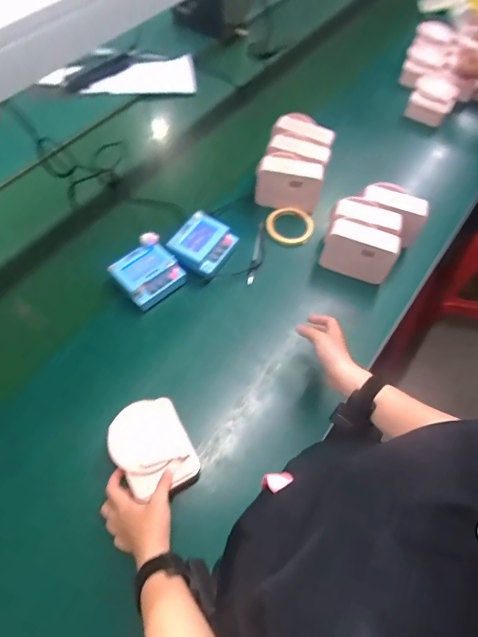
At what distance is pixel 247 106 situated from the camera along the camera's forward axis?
1.155 metres

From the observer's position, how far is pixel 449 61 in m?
1.123

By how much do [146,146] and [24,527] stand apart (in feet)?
3.305

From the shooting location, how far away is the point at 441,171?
44.03 inches

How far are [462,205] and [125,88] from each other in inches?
39.78

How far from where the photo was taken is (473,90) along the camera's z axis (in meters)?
1.090

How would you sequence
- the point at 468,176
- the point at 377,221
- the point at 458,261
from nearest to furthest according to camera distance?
the point at 377,221
the point at 468,176
the point at 458,261

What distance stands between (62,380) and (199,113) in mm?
842

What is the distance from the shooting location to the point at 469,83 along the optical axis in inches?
41.88

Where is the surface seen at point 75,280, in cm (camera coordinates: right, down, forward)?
(-32.1, -7.6, 79.6)

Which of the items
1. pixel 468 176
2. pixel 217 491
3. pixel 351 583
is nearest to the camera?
pixel 351 583

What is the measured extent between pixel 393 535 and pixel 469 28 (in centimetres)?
143.8

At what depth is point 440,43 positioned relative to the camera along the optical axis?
3.804 feet

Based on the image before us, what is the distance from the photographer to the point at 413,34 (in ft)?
3.743

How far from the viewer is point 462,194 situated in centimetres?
109.7

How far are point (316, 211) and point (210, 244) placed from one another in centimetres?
25.5

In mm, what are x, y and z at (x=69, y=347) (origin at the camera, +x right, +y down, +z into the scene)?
(-349, 60, 831)

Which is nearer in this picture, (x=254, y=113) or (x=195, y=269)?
(x=195, y=269)

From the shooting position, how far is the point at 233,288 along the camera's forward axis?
2.535 ft

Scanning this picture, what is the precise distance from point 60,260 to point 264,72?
711 mm

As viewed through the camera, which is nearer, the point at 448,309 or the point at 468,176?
the point at 468,176

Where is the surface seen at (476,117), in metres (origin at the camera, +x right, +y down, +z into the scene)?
(0.653, -0.554, 1.112)

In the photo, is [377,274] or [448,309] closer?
[377,274]
